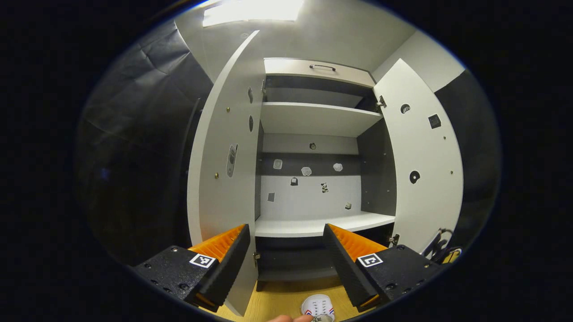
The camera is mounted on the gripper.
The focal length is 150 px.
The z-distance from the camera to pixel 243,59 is 7.4 inches.
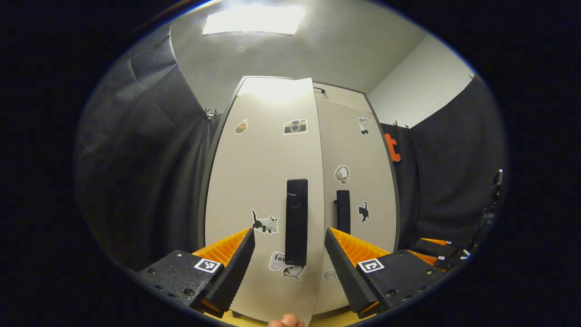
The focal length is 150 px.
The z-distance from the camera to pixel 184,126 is 26.1 inches.
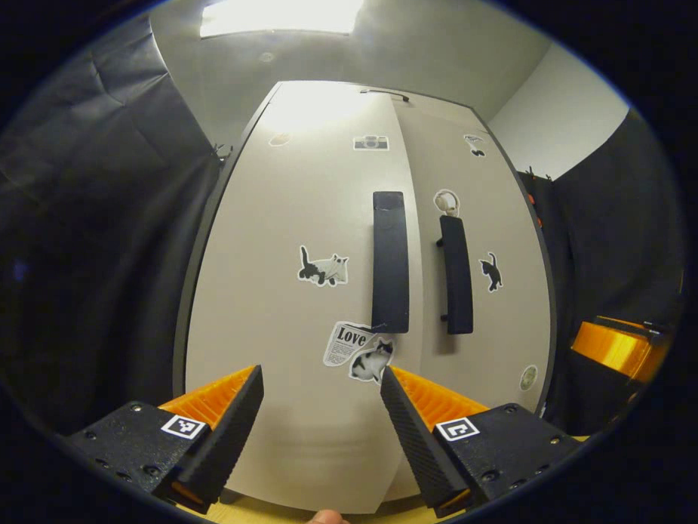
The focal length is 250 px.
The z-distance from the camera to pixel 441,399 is 3.8 inches.
